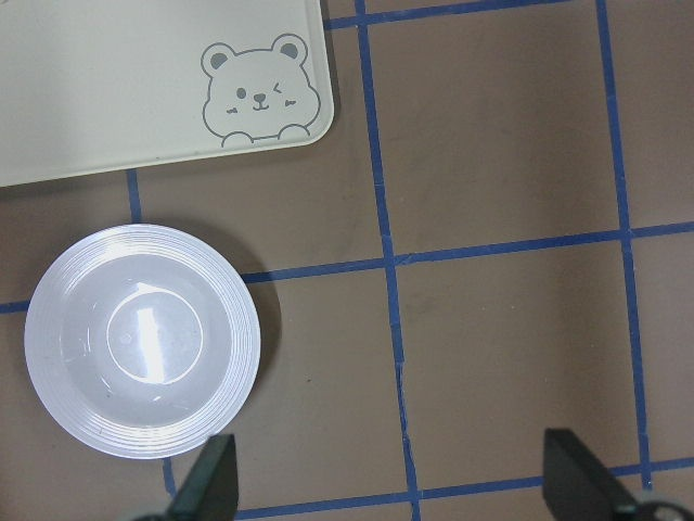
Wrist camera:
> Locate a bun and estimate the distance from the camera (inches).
Bun not found.
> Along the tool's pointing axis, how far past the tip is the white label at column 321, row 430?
Not in view.
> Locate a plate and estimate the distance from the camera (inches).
column 142, row 341, 19.7 in
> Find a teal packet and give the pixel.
Not visible.
